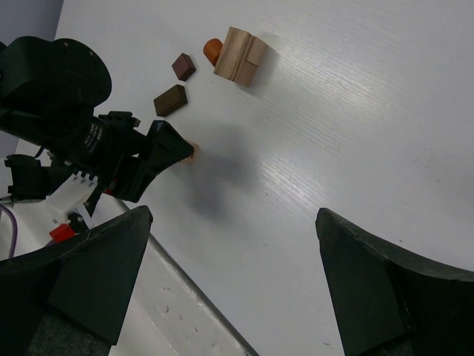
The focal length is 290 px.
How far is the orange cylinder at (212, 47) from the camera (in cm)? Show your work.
True size ≈ 3.0 cm
Endpoints: (208, 59), (216, 38)
Size in pixels = sqrt((216 - 208)^2 + (59 - 38)^2) = 22 px
Depth = focal length * true size / size in pixels = 290 * 3.0 / 22 = 39.5 cm
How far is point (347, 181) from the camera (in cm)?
32.8
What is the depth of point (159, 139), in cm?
34.4
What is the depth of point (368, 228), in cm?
31.7
